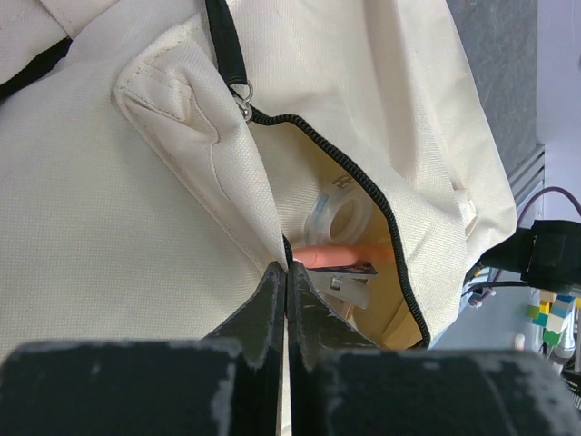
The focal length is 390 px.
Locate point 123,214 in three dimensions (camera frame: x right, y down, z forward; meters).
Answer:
(-0.070, -0.001, 0.163)

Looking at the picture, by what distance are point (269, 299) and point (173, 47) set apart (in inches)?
3.92

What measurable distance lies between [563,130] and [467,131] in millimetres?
555

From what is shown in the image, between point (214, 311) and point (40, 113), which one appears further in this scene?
point (214, 311)

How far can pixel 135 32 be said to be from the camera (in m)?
0.15

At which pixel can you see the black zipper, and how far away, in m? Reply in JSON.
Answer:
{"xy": [392, 222], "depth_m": 0.155}

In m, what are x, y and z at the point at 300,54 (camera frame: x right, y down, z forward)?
(0.005, -0.072, 0.174)

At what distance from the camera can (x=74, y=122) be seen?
146 mm

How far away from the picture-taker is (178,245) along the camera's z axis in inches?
7.03

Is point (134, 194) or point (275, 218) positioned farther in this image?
point (134, 194)

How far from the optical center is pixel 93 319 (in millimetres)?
164

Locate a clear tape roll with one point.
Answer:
(344,213)

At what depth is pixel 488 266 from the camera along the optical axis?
1.792 ft

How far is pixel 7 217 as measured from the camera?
0.463ft

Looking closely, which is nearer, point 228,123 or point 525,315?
point 228,123

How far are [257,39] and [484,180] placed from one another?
0.22 metres

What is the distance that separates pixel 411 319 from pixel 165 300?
4.43 inches

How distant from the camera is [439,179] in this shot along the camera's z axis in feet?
0.63

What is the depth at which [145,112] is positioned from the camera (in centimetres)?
13.9
